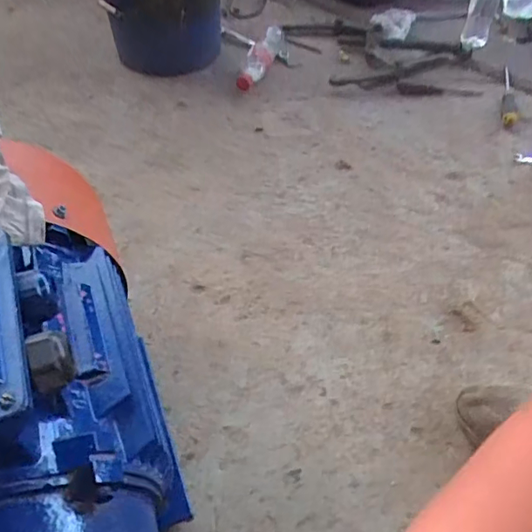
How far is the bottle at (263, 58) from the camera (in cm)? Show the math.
Edges: (280, 28), (238, 88)
Real size: about 15.2 cm
Size in pixels = sqrt((280 - 238)^2 + (88 - 28)^2) = 73 px
Focal length: about 540 px
Depth = focal length * real size / size in pixels = 540 * 15.2 / 73 = 112.4 cm
